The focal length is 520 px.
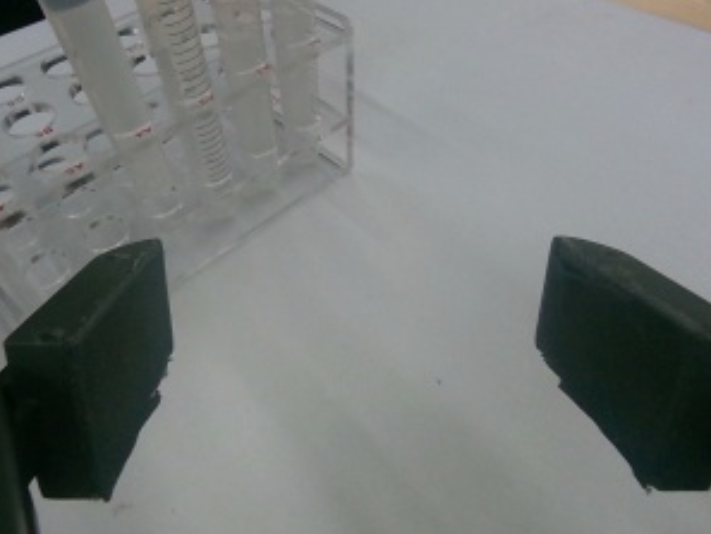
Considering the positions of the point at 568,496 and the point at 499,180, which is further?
the point at 499,180

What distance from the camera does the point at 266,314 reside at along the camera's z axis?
0.661ft

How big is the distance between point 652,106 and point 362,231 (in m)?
0.172

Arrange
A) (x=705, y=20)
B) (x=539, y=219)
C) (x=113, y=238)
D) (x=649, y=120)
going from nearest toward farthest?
(x=113, y=238) → (x=539, y=219) → (x=649, y=120) → (x=705, y=20)

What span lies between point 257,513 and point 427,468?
0.180 feet

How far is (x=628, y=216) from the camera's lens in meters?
0.233

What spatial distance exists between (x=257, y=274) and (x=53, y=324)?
0.146 metres

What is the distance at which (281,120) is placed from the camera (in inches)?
8.64

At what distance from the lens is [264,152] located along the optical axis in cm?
21.2

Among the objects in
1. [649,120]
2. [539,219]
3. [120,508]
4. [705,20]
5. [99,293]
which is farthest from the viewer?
[705,20]

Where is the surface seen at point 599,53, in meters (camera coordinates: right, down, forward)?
(0.140, -0.123, 0.311)

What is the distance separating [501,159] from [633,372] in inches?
7.61

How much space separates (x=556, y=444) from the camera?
0.561 ft

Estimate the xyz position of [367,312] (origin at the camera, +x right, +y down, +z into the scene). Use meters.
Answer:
(0.004, 0.018, 0.202)

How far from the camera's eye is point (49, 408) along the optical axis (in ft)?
0.216

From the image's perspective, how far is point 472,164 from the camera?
25.4 cm

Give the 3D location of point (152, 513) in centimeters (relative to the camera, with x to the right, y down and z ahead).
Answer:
(-6.3, 7.7, 15.6)

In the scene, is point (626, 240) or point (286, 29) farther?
point (626, 240)

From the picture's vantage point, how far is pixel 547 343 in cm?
9.4

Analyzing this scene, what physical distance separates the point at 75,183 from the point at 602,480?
18.4cm

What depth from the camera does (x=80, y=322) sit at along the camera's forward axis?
0.224 ft

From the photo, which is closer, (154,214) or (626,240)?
(154,214)

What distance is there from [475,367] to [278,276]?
84 mm
